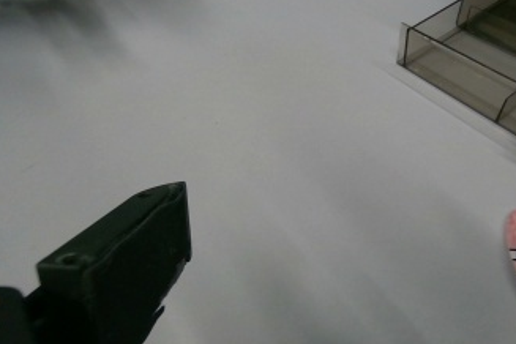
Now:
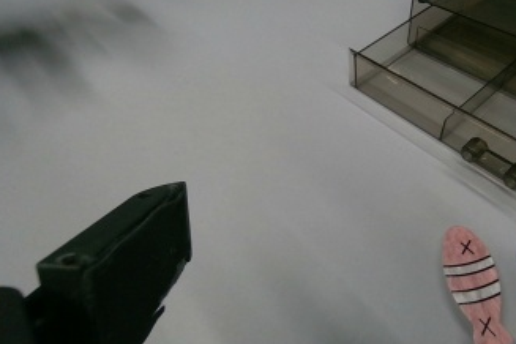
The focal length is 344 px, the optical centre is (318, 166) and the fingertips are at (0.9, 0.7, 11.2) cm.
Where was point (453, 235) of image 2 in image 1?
out of view
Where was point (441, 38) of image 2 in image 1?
[495, 19]
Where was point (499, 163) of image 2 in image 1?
out of view
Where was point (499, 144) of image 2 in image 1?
out of view
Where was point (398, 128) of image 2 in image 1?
[450, 109]
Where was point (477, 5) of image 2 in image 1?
out of view
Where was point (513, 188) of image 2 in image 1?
out of view
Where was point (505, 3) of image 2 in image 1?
out of view
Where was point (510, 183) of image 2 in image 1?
out of view
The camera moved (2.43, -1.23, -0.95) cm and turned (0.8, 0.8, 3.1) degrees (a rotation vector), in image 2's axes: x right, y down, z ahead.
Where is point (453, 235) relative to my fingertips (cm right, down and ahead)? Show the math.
In image 1: out of view, so can't triangulate
Depth by eye ≈ 16.7 cm
Right of the camera = (x - centre x) * depth / focal length = (453 - 318) * 16.7 / 344 = 6.6 cm
Down from the camera = (y - centre y) * depth / focal length = (235 - 166) * 16.7 / 344 = 3.3 cm
From the fingertips = (right, down, depth) - fingertips = (6.6, 3.3, 16.7) - (0.9, 0.7, 11.2) = (5.7, 2.6, 5.5) cm
Between the fingers? no
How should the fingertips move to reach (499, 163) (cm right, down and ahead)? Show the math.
In image 1: out of view, so can't triangulate
Depth by eye ≈ 17.7 cm
Right of the camera = (x - centre x) * depth / focal length = (499 - 318) * 17.7 / 344 = 9.3 cm
Down from the camera = (y - centre y) * depth / focal length = (163 - 166) * 17.7 / 344 = -0.2 cm
From the fingertips = (right, down, depth) - fingertips = (9.3, -0.2, 17.7) - (0.9, 0.7, 11.2) = (8.4, -0.9, 6.5) cm
Between the fingers? no
